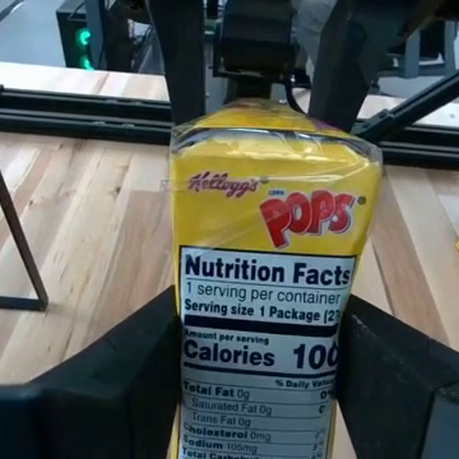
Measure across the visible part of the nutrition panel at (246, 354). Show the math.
True size ≈ 3.3 cm
Edge pixels: (183, 351), (338, 359)
Size in the image = √((338 - 183)² + (359 - 351)²) = 155 px
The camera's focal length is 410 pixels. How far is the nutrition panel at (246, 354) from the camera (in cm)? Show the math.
Depth = focal length · true size / size in the image = 410 · 3.3 / 155 = 8.7 cm
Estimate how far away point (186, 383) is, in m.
0.09
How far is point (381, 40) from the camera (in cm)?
11.4
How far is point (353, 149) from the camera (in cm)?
8.1
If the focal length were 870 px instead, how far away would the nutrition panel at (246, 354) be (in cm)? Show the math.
Depth = focal length · true size / size in the image = 870 · 3.3 / 155 = 18.5 cm
